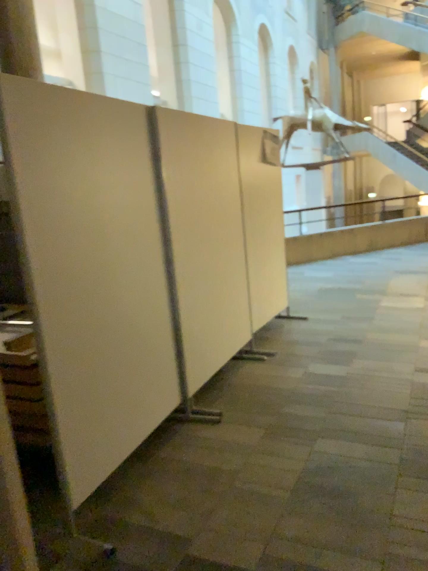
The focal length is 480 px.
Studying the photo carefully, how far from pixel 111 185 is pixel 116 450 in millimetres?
1329

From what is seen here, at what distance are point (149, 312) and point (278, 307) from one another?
2.42 m

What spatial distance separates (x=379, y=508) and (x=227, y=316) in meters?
1.89

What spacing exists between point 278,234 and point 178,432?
2556 mm

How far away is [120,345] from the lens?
2451mm

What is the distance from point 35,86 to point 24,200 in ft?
1.57

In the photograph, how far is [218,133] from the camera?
11.8 ft

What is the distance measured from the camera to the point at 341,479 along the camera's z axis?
2355mm

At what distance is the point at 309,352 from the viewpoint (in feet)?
13.3

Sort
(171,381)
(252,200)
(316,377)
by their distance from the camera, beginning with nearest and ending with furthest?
(171,381) → (316,377) → (252,200)

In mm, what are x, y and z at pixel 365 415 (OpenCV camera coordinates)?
(924, 803, 2945)

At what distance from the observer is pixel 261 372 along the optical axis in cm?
375

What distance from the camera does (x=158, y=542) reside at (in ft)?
6.70

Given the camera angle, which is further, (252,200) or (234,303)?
(252,200)

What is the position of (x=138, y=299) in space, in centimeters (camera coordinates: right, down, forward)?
(-42, 8, 262)

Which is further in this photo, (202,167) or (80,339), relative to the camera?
(202,167)

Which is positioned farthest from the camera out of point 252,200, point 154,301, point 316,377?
point 252,200

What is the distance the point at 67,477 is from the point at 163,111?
203 cm

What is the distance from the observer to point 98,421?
2.27 meters

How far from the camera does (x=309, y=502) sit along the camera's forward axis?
2215mm

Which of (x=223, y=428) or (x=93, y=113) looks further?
(x=223, y=428)

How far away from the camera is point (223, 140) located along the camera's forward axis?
3.68m

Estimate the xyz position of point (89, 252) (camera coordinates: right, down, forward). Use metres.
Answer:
(-0.58, -0.15, 2.22)
